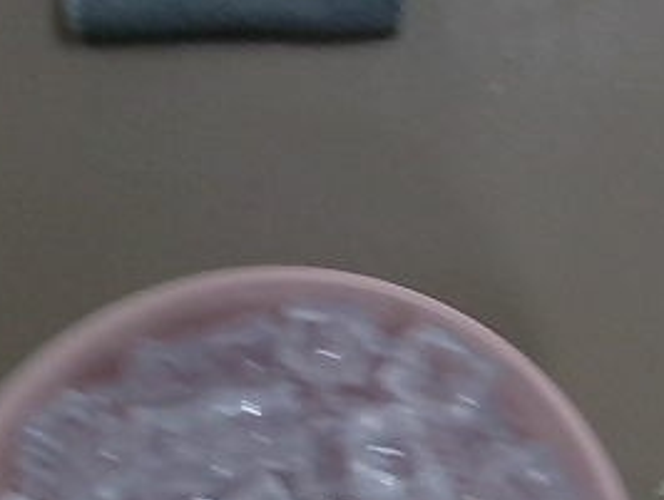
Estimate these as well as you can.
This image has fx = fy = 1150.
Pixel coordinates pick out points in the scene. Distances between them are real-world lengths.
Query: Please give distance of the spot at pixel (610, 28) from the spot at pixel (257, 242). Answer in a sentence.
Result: It's about 0.152 metres.
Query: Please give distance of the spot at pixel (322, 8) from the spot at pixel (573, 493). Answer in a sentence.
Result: It's about 0.193 metres.
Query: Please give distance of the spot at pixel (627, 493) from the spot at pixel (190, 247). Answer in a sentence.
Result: It's about 0.178 metres.
